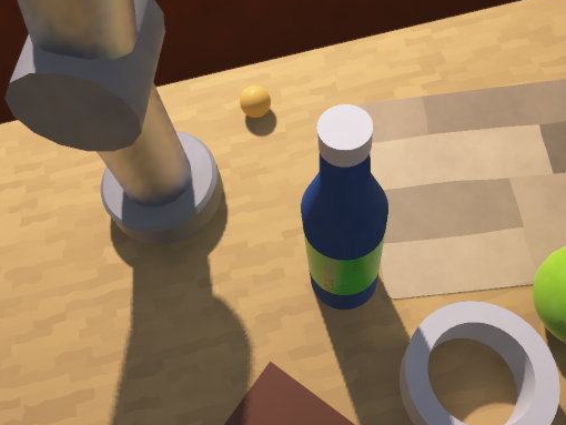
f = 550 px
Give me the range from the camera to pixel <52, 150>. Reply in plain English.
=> Looks like 59.6 cm.
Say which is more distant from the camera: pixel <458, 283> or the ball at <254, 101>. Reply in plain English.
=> The more distant is the ball at <254, 101>.
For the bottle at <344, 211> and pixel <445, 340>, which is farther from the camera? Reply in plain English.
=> Pixel <445, 340> is the more distant one.
